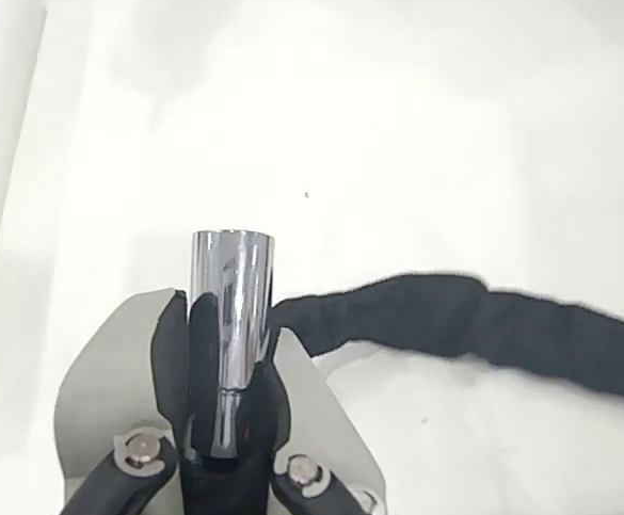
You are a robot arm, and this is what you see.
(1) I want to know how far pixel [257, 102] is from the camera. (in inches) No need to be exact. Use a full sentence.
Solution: The camera sees pixel [257, 102] at a depth of 12 inches.
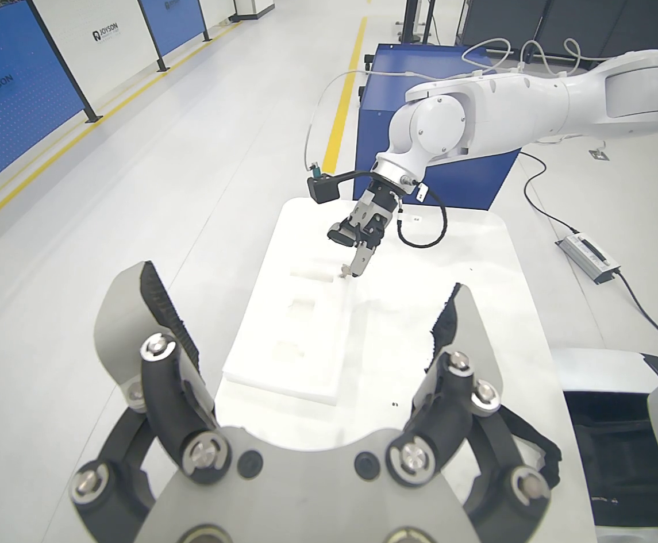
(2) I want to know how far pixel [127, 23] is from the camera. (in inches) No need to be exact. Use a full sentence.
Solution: The camera sees pixel [127, 23] at a depth of 106 inches.
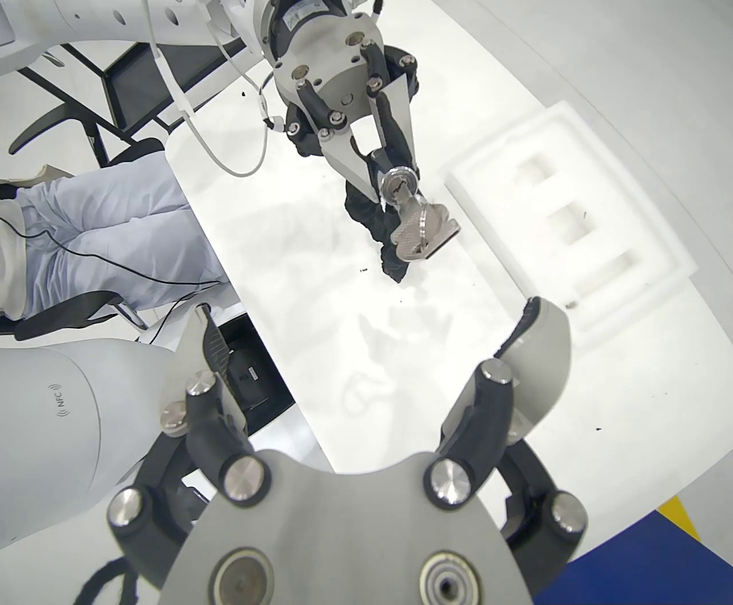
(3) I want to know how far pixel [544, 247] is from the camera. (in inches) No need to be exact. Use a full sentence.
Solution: The camera sees pixel [544, 247] at a depth of 15 inches.
